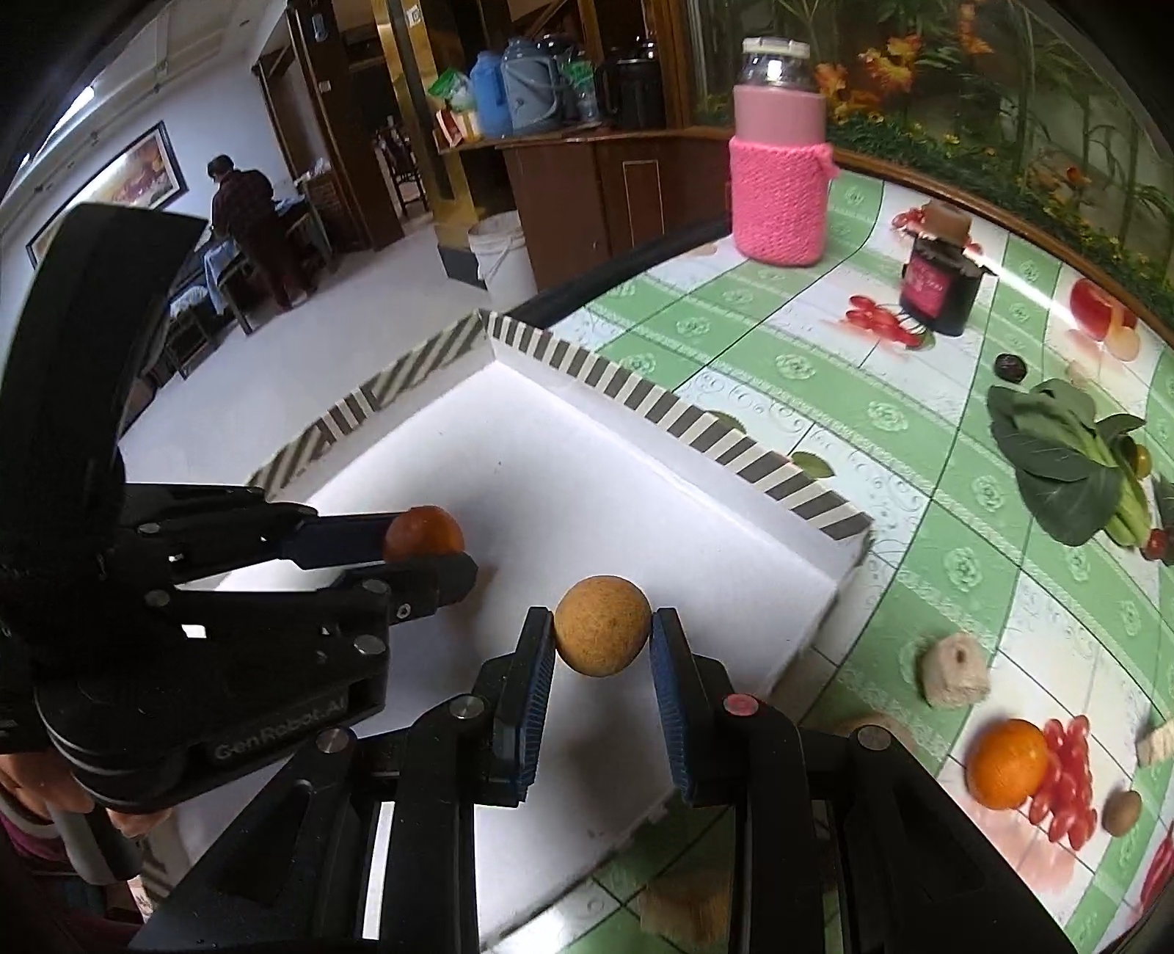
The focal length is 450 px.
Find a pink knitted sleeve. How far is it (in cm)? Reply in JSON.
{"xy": [780, 199], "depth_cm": 24.8}
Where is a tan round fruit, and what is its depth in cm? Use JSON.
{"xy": [602, 635], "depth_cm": 10.9}
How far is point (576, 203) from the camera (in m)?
1.160
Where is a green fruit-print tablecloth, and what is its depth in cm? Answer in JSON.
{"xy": [844, 412], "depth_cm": 19.9}
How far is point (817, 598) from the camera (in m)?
0.145
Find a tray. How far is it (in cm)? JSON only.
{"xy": [573, 470], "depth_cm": 19.7}
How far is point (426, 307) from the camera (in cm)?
192.6
